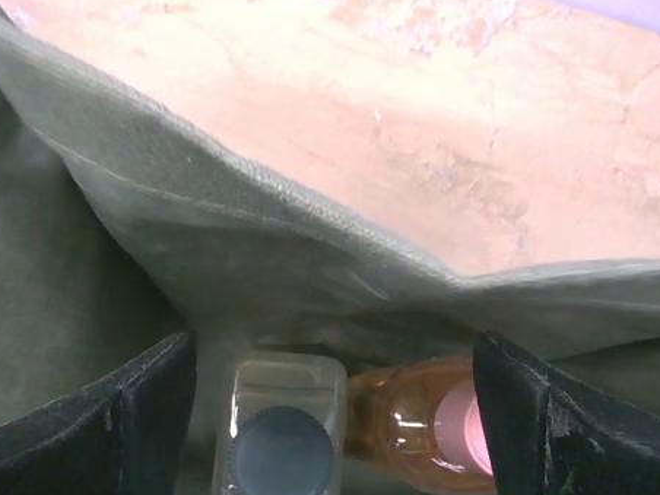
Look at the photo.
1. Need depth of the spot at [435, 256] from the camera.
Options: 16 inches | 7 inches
16 inches
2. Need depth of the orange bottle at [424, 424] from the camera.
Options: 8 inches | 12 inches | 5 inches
8 inches
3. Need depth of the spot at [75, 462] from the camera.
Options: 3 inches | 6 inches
3 inches
